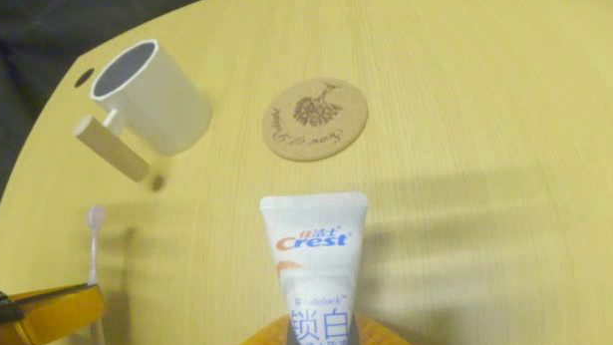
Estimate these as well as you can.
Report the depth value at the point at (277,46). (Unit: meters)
0.355 metres

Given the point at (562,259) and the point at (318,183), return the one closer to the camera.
The point at (562,259)

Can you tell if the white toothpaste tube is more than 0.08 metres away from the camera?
Yes

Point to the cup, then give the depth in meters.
(154,100), 0.246 metres

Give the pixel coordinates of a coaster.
(315,120)

